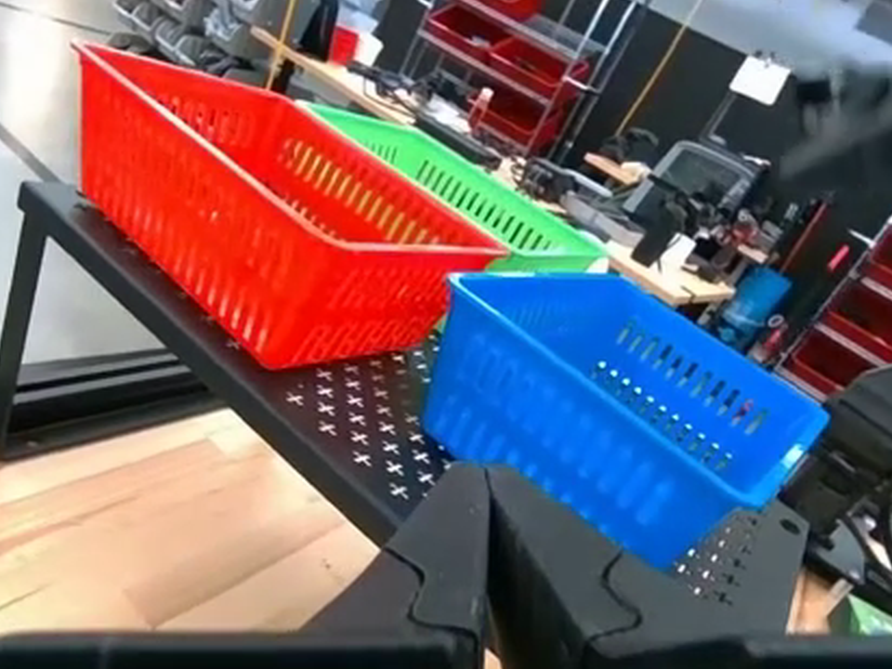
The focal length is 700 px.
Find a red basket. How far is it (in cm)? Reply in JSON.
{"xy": [234, 187], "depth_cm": 21.8}
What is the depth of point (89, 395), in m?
0.376
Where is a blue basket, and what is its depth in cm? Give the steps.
Location: (592, 392)
Edge pixels: (449, 318), (774, 495)
Size in pixels = sqrt((774 - 449)**2 + (495 - 318)**2) = 370 px
Physical size ~ 10.5 cm
Depth = focal length * physical size / size in pixels = 700 * 10.5 / 370 = 19.9 cm
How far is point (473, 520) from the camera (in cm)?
8.3
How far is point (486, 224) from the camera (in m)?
0.416
